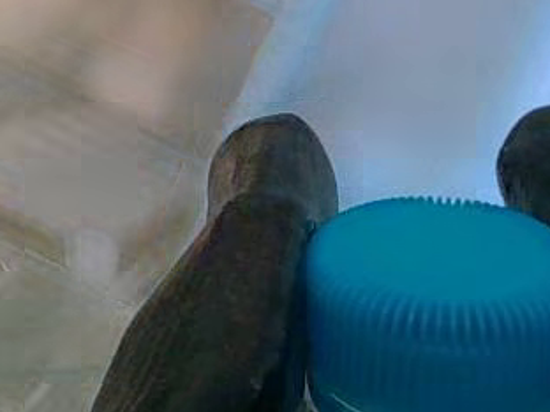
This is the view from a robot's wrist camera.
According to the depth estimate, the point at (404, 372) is 0.064 meters from the camera.
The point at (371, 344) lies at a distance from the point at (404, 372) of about 0.004 meters.
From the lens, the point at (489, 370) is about 0.063 meters away.
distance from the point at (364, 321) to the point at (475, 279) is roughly 0.011 meters
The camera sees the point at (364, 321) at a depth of 0.066 meters.
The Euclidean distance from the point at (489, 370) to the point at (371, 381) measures 0.011 meters.
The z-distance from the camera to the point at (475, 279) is 0.067 meters.
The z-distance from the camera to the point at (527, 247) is 0.071 meters.
